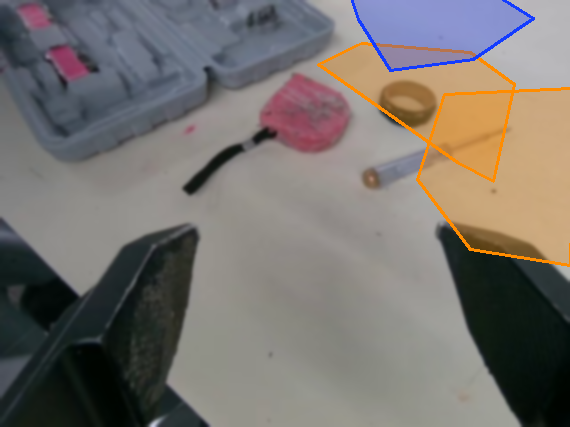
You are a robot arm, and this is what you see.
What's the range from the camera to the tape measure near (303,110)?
257 mm or so.
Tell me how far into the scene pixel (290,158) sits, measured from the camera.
Approximately 246 mm.
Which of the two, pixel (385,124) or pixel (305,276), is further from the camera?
That would be pixel (385,124).
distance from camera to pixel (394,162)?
Close to 246 mm.
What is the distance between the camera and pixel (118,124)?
Depth: 232 mm.
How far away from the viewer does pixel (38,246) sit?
I'd say 197 mm.
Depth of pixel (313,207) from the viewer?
224 mm or so.
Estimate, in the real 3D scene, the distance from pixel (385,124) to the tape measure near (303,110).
It comes to 67 mm.
